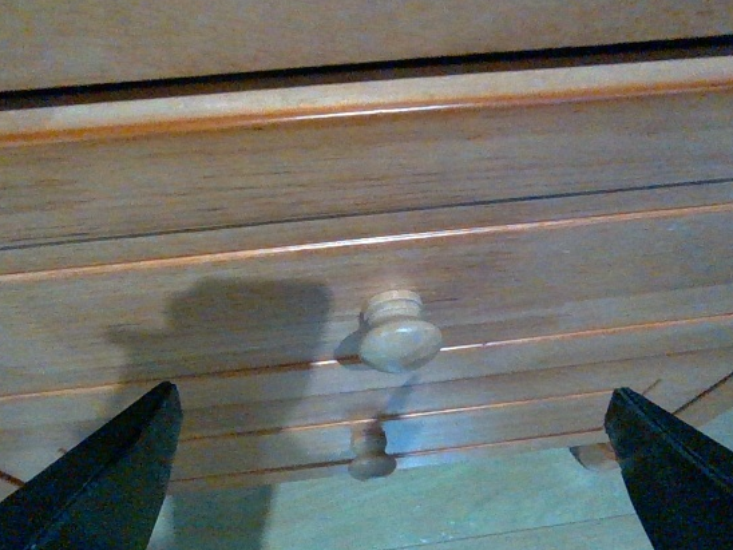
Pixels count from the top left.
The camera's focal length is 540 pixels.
<question>Of the surface at x=240, y=193 and the round knob at x=400, y=335, which one is farther from the camera?</question>
<answer>the round knob at x=400, y=335</answer>
<question>Report the point-to-point distance between the round knob at x=400, y=335 and the surface at x=546, y=82.</question>
<answer>approx. 6.3 cm</answer>
<question>Estimate how far the surface at x=411, y=111 lies from the surface at x=240, y=193 in the physical scene.</question>
<answer>approx. 3.5 cm</answer>
